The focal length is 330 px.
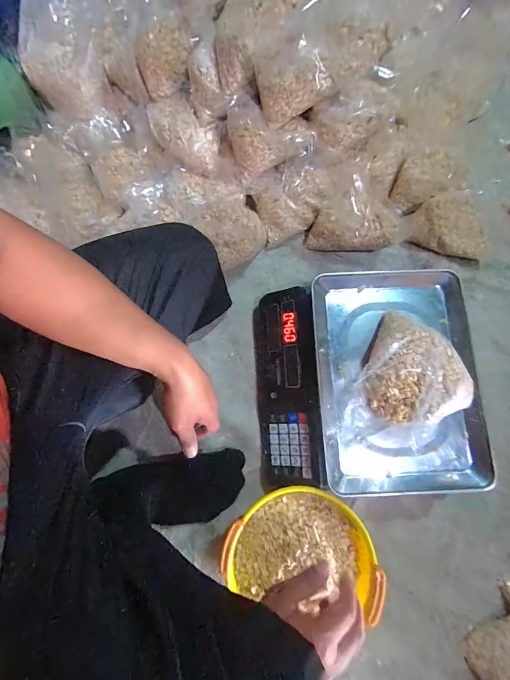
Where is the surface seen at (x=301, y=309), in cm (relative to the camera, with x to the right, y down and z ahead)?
(7.6, -5.1, 54.9)

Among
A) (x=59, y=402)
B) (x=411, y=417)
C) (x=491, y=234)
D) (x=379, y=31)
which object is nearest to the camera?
(x=59, y=402)

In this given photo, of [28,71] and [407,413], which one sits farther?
[28,71]

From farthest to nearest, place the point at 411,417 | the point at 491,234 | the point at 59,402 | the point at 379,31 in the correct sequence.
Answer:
1. the point at 491,234
2. the point at 379,31
3. the point at 411,417
4. the point at 59,402

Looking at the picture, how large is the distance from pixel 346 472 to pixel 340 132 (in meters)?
0.547

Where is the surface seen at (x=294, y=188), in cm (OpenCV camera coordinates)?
(7.1, -27.1, 59.0)

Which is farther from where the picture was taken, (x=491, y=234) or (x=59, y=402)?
(x=491, y=234)

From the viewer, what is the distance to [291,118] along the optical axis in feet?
1.800

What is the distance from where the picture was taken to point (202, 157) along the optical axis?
577 millimetres

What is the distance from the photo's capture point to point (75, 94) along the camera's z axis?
0.593 meters

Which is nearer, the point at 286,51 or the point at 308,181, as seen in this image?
the point at 286,51

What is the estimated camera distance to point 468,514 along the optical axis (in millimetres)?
559

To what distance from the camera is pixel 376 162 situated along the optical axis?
1.991ft

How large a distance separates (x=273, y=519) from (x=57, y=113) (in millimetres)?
795

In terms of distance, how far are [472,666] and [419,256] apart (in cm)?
66.1

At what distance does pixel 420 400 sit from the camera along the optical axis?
45.9cm

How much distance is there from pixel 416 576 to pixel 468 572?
0.278 ft

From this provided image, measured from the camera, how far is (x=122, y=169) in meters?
0.594

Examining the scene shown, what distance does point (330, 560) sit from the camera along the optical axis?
46.7 centimetres

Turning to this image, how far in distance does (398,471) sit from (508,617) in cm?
31.0

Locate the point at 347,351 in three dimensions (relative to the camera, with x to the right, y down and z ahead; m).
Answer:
(0.144, 0.018, 0.515)

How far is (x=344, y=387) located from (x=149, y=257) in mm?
337

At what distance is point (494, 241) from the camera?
64.1cm
